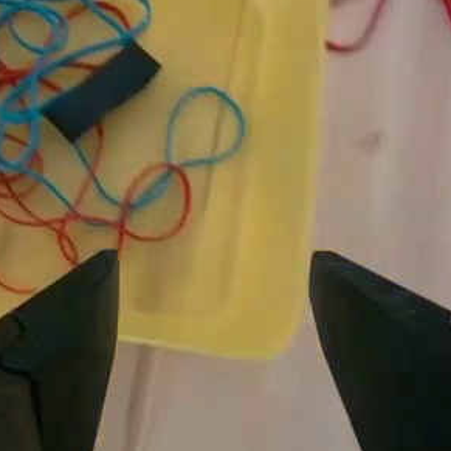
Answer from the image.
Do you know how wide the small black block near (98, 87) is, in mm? 18 mm.
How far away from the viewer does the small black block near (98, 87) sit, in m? 0.220 m.
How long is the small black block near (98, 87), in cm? 5.4 cm.
